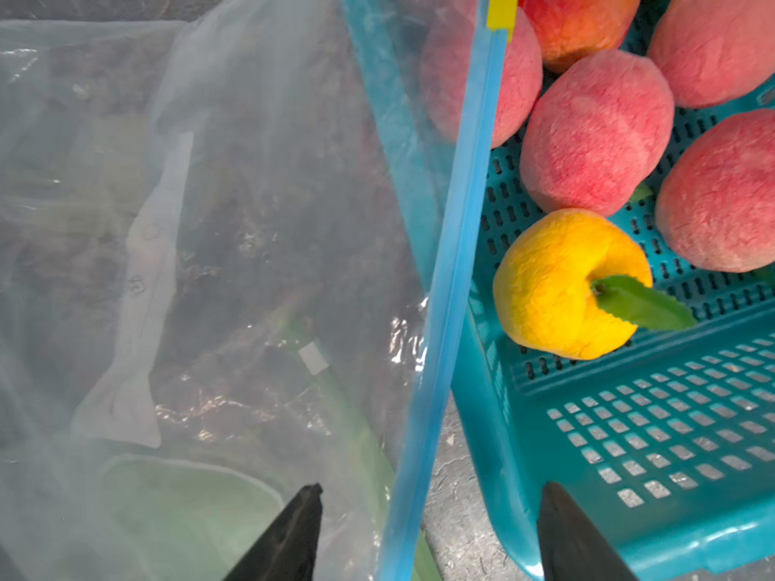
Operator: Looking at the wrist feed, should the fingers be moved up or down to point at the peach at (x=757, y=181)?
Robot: Move the hand up.
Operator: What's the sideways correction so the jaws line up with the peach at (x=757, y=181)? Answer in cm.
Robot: About 15.3 cm to the right, I think.
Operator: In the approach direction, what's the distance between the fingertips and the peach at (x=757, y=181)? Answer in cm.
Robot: The peach at (x=757, y=181) is 11.0 cm ahead.
